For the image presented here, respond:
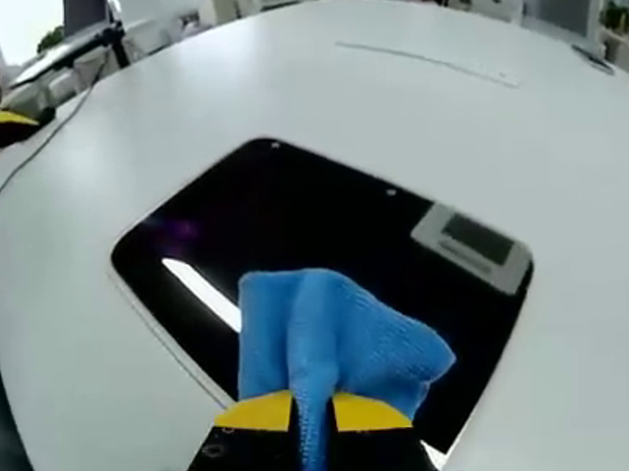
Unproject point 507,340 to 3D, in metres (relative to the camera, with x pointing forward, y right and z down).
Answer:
(0.131, 0.092, 0.048)

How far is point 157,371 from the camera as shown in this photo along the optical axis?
143mm

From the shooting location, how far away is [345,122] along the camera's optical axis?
0.284 m

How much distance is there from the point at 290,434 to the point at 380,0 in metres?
1.173

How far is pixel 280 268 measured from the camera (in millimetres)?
174

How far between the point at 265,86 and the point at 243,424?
1.207 feet

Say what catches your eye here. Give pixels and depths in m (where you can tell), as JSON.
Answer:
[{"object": "blue cleaning cloth", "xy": [338, 337], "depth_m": 0.120}, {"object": "mirror", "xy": [307, 224]}]

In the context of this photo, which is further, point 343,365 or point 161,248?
point 161,248

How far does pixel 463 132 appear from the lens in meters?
0.264

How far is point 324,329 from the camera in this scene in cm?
12.0

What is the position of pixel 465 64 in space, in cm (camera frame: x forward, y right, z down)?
(39.2, 21.7, -24.4)

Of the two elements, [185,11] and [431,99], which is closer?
[431,99]

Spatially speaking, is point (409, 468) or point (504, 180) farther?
point (504, 180)

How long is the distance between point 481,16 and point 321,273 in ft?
3.322

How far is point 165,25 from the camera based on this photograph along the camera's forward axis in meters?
3.791

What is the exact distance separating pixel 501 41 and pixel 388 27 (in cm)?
24.0

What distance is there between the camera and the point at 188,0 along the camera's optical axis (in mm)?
3792

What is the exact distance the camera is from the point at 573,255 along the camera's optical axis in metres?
0.165
